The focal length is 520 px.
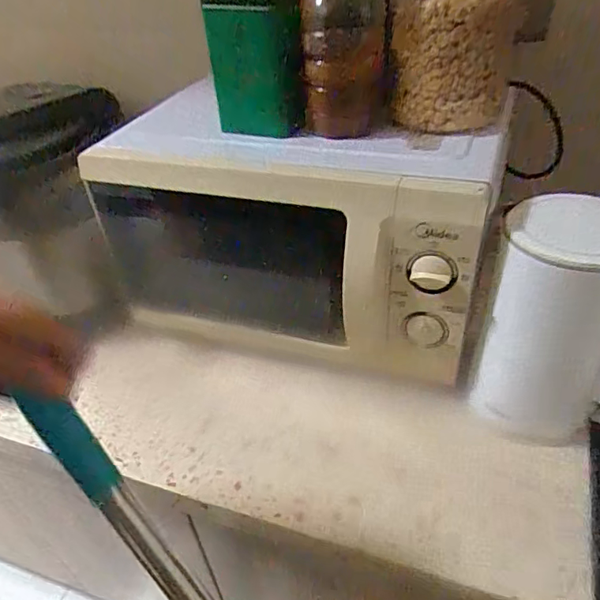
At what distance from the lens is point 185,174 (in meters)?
0.575

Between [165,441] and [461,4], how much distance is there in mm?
555

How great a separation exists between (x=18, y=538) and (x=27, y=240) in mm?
641

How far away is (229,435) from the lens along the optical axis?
0.609 meters

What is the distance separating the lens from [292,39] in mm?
542

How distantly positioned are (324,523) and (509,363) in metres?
0.258

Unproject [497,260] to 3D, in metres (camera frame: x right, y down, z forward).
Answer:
(0.184, -0.035, 0.487)

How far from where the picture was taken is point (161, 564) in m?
0.357

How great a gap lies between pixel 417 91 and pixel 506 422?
14.67 inches

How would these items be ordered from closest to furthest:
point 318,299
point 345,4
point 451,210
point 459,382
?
point 451,210 < point 345,4 < point 459,382 < point 318,299

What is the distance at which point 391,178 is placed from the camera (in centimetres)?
50.1

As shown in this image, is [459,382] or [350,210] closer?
[350,210]

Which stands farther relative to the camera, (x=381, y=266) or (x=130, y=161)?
(x=130, y=161)

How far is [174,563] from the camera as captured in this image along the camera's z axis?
14.13 inches

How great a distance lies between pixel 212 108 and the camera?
64.1 centimetres

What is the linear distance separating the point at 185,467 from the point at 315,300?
0.826 feet

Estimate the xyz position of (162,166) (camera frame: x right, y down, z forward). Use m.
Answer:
(-0.150, -0.143, 0.587)

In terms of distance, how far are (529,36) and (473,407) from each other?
18.25 inches

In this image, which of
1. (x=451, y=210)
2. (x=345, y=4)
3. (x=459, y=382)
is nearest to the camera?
(x=451, y=210)

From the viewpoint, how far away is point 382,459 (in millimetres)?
565

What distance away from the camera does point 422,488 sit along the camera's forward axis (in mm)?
537

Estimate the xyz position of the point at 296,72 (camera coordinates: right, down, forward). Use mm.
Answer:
(-3, -243, 589)

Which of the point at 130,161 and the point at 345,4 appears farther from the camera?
the point at 130,161
